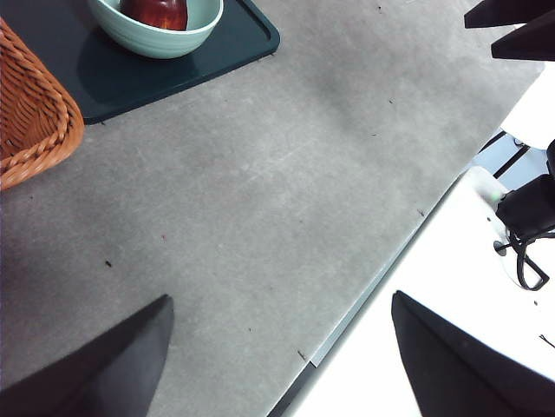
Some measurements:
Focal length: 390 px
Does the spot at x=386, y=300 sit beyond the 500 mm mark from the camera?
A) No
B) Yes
A) No
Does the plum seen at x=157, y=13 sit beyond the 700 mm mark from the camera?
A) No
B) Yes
A) No
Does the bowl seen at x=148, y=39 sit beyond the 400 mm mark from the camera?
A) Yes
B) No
B) No
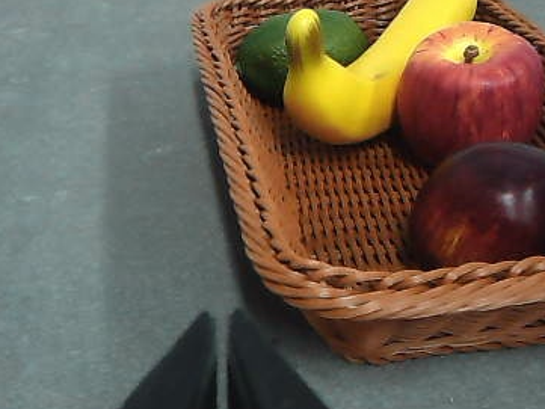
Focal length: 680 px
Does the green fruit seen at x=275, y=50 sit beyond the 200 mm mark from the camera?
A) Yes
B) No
A) Yes
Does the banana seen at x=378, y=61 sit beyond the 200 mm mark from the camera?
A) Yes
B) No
A) Yes
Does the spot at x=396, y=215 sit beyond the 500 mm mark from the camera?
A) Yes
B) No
B) No
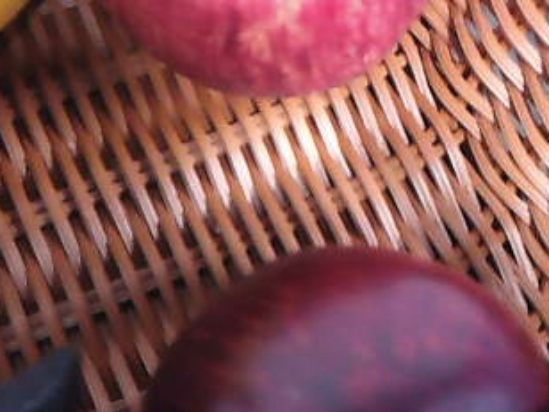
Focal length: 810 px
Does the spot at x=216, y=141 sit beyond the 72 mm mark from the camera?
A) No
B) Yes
B) Yes
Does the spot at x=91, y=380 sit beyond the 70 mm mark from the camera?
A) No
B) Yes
B) Yes
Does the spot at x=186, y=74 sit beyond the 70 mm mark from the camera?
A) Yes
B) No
A) Yes
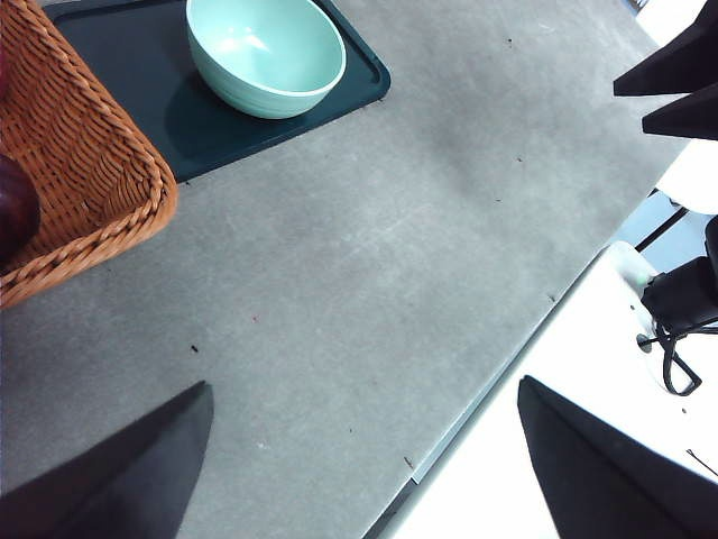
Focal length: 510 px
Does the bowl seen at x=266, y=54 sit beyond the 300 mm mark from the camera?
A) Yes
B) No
A) Yes
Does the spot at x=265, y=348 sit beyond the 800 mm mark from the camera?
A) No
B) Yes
A) No
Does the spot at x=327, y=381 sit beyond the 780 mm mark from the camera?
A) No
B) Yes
A) No
